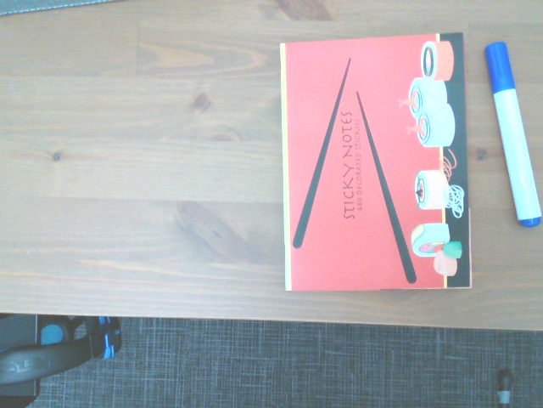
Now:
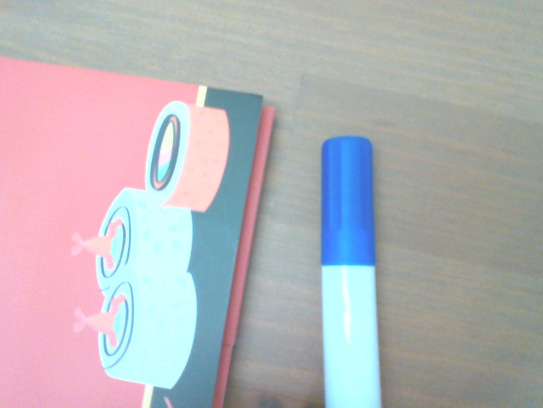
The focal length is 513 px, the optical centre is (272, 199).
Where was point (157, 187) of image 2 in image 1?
[428, 75]
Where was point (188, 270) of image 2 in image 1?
[447, 103]
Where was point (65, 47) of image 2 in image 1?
[370, 31]
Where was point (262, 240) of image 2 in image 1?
[466, 91]
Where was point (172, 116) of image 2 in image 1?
[428, 47]
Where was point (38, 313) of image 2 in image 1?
[392, 130]
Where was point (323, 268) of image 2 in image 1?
[494, 94]
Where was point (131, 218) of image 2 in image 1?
[420, 89]
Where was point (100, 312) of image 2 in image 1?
[416, 125]
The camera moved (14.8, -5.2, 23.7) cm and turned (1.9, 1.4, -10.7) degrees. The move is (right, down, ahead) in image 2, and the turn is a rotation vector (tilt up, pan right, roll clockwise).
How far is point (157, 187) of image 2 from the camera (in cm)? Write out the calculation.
Same point in image 1: (428, 75)
Lens distortion: small
Corrected for the turn = (428, 75) rotated by (-1.9, -1.4, 10.7) degrees = (432, 123)
Parallax in x = 432 - 157 = 275 px
Pixels from centre = 432 - 272 = 160 px
Depth = (focal length * move right - pixels from centre * move ahead) / parallax = (513 * 14.8 - 160 * 23.7) / 275 = (7592.4 - 3792) / 275 = 3800.4 / 275 = 13.8 cm
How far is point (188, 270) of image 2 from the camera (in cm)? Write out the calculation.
Same point in image 1: (447, 103)
Lens distortion: small
Corrected for the turn = (447, 103) rotated by (-1.9, -1.4, 10.7) degrees = (445, 154)
Parallax in x = 445 - 188 = 257 px
Pixels from centre = 445 - 272 = 173 px
Depth = (focal length * move right - pixels from centre * move ahead) / parallax = (513 * 14.8 - 173 * 23.7) / 257 = (7592.4 - 4100.1) / 257 = 3492.3 / 257 = 13.6 cm
